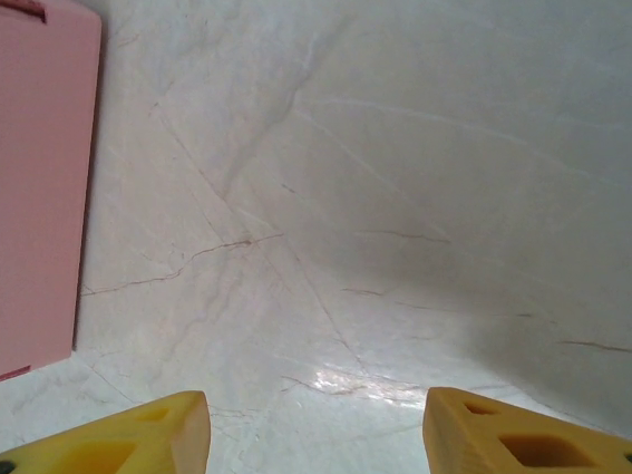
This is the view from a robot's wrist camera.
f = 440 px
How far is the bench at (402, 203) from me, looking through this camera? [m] 0.108 m
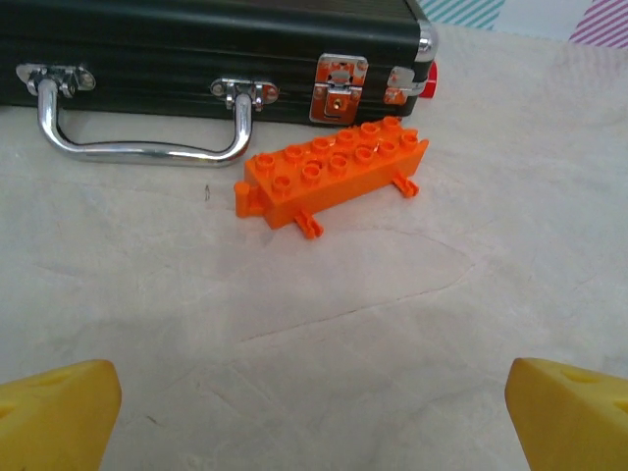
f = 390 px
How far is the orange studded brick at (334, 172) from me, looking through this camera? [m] 0.191 m
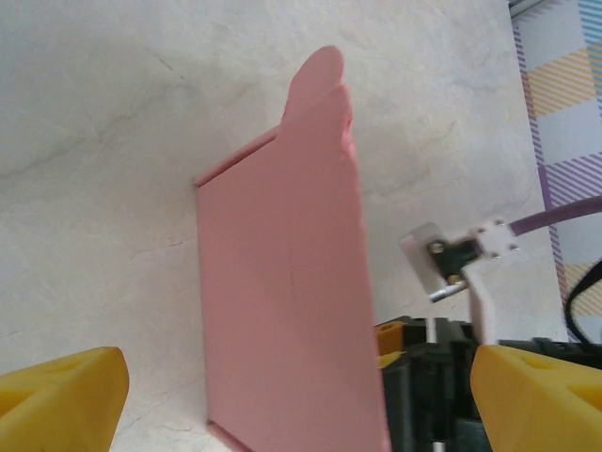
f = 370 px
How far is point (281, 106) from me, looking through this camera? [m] 0.288 m
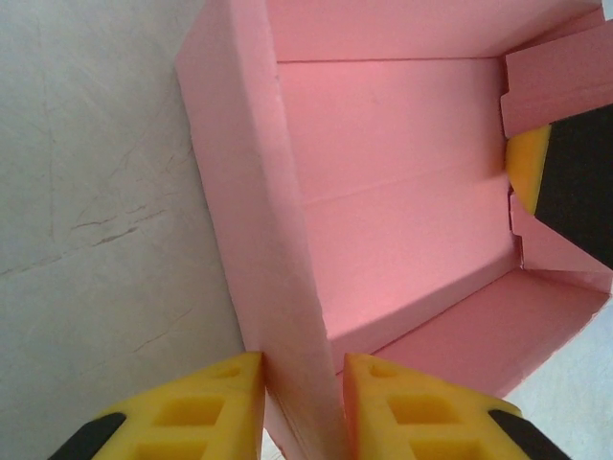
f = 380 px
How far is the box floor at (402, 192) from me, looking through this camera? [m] 0.139 m
